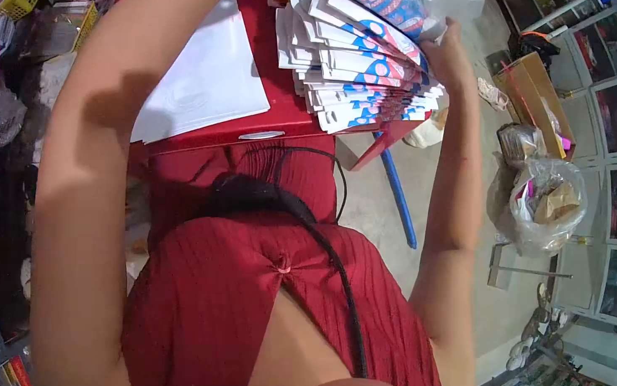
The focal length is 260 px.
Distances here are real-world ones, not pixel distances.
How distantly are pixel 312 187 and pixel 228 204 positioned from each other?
15.2 centimetres

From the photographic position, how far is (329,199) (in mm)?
479

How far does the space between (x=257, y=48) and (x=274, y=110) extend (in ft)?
0.396

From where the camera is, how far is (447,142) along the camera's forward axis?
0.308 m

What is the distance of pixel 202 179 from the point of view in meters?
0.451

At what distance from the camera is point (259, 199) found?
44.7cm

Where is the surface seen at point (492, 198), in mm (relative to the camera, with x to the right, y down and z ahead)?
(952, 19, 1082)

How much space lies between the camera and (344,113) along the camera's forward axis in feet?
1.207

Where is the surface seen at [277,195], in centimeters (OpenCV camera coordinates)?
(-5.4, 0.5, 44.7)

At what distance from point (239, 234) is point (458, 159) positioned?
10.64 inches

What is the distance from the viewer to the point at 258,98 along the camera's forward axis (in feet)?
1.231

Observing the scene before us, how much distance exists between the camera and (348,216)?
89.8 centimetres

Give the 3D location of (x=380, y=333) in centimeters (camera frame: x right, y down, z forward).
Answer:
(5.6, 10.5, 17.0)

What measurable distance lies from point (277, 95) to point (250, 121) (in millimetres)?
58

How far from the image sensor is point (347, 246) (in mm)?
243

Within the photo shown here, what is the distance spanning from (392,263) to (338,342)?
2.696 ft

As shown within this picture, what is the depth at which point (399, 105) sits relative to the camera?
15.18 inches
